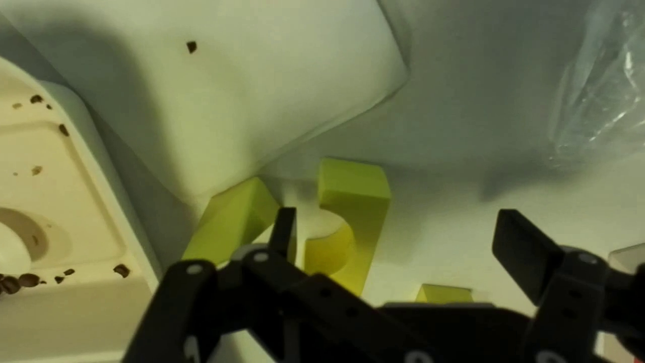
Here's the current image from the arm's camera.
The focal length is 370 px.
How far is the white napkin at (302, 65) from the point at (371, 222) in cm? Tell me briefly.
=> About 7.2 centimeters apart.
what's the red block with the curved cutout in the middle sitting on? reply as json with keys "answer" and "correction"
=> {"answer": "a pale surface", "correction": "the block with the curved cutout is yellow-green, not red"}
How far back from the lens is the point at (371, 222) in cm? Answer in a sentence.
=> It's roughly 16.0 centimeters from the lens.
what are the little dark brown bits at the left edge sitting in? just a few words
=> in the cream tray
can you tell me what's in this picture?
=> a black gripper is over a pale surface with some yellow-green blocks, a white sheet that looks like paper or cloth, a cream tray with dark brown bits in it, and some clear crinkly plastic.
Which one's further back, the spot at (567, 348) or the white napkin at (302, 65)? Answer in a sentence.
=> That would be the white napkin at (302, 65).
